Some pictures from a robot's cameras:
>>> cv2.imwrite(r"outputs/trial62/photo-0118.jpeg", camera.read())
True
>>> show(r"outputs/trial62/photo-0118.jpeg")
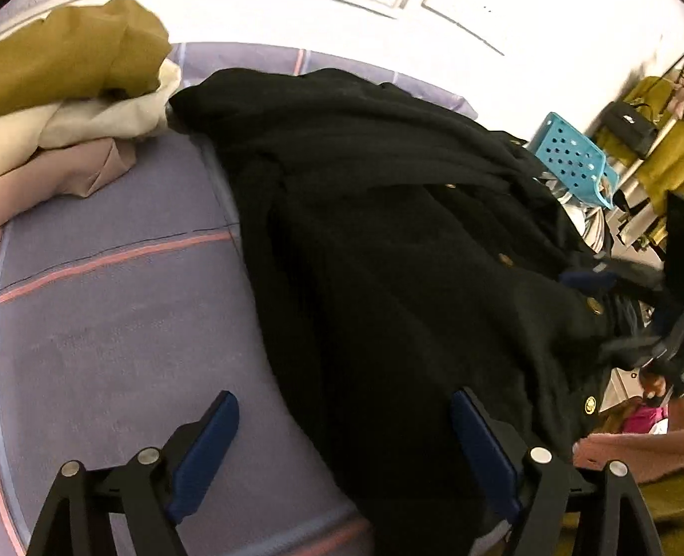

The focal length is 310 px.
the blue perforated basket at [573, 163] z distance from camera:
64.1 centimeters
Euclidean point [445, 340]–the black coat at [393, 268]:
4.5 centimeters
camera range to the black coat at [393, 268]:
15.7 centimeters
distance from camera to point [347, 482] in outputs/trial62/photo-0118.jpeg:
10.1 centimeters
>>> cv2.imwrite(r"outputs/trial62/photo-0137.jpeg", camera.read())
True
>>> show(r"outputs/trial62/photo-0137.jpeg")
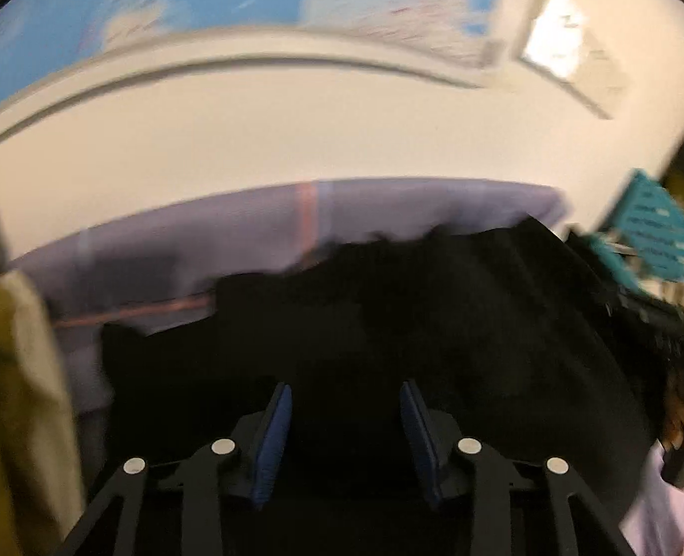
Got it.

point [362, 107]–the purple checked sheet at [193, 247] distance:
16.0 centimeters
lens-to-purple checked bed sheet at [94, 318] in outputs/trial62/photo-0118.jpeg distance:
10.6 centimeters
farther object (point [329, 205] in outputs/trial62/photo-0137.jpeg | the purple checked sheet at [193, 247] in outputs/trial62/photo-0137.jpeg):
point [329, 205] in outputs/trial62/photo-0137.jpeg
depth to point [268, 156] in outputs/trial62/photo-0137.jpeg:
19.7 centimeters
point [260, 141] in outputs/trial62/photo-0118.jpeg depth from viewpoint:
18.0 centimeters
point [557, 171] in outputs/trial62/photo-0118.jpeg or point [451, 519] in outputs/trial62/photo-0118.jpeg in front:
point [451, 519] in outputs/trial62/photo-0118.jpeg
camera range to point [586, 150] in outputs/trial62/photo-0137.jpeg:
33.2 centimeters
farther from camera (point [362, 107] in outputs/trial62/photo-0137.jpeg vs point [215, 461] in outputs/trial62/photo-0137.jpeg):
point [362, 107] in outputs/trial62/photo-0137.jpeg
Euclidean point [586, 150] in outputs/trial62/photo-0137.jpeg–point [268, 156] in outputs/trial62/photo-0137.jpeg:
46.0 centimeters
